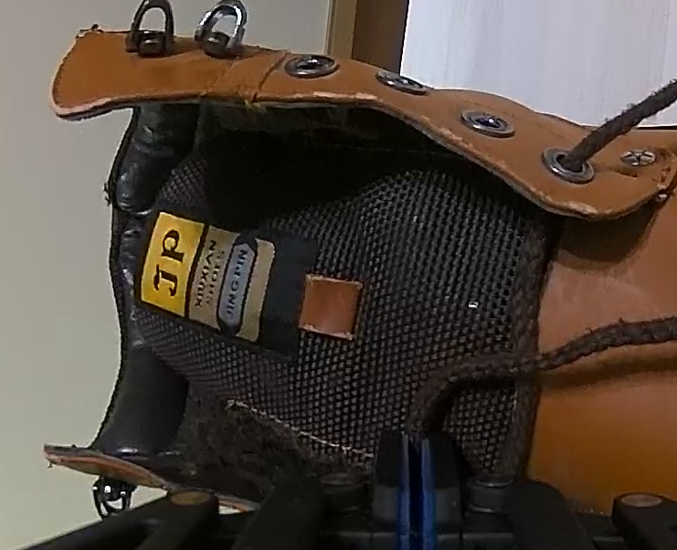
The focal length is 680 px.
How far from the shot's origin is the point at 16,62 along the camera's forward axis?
1391mm

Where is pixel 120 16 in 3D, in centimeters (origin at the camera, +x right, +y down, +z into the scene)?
(-53.0, -61.0, 148.0)

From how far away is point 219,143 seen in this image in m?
0.156

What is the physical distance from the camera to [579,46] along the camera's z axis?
0.682 feet

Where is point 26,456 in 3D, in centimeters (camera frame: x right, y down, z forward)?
(-79.1, 44.0, 153.3)

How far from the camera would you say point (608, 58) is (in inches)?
7.72

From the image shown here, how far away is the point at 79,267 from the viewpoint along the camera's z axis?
153.7cm

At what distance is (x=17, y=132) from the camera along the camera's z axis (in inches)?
55.94

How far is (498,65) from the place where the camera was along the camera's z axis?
249mm

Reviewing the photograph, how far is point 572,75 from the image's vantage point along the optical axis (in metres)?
0.212

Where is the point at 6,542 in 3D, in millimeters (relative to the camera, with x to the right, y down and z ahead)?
(-885, 679, 1529)

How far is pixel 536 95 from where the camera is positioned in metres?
0.231
